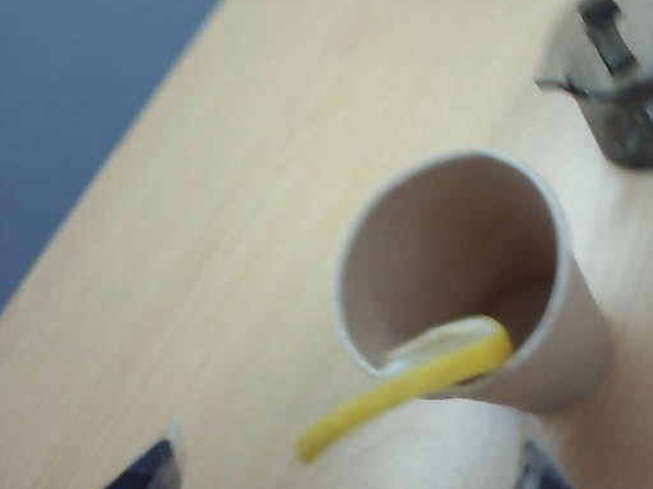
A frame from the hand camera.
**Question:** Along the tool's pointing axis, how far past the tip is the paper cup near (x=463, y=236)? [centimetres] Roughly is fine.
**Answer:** I'd say 12 cm.

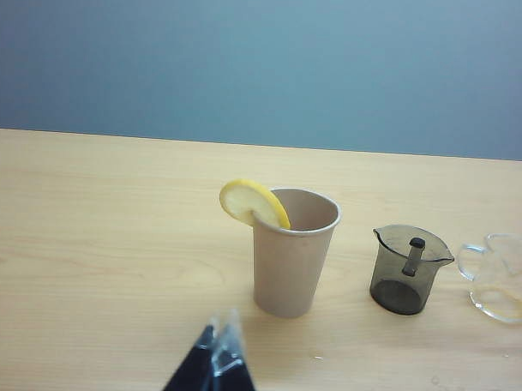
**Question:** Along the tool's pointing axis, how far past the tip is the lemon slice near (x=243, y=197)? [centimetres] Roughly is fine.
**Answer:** I'd say 19 cm.

